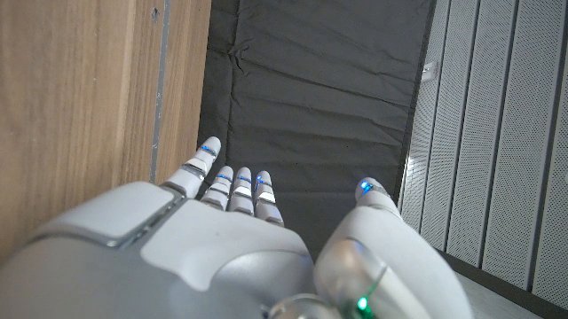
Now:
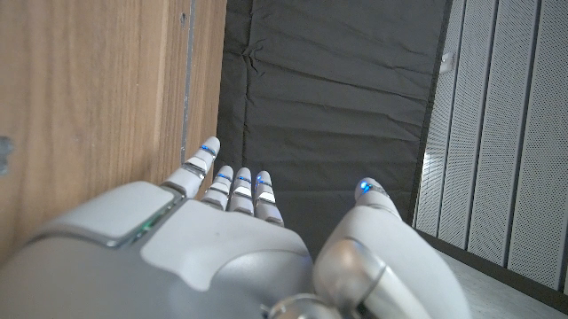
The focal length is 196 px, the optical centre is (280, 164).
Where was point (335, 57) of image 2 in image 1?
[322, 60]
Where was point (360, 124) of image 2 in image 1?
[345, 127]
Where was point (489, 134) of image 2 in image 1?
[468, 139]
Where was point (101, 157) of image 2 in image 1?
[45, 152]
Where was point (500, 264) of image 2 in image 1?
[475, 265]
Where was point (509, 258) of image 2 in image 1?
[484, 259]
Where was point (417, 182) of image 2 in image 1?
[399, 185]
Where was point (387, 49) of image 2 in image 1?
[372, 55]
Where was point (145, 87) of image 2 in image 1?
[104, 81]
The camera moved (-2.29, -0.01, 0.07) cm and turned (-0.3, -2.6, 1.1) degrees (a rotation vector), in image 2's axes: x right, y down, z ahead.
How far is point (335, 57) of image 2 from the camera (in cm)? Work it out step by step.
In image 1: (322, 60)
Lens distortion: small, but non-square pixels can throw off triangulation
Estimated depth ~ 70.7 cm
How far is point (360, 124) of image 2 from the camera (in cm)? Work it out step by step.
In image 1: (345, 127)
Lens distortion: small
Corrected for the turn = (345, 127) rotated by (0.3, 2.6, -1.1) degrees = (354, 124)
Parallax in x = 354 - 360 = -6 px, too small to triangulate
Estimated depth ~ 75.1 cm
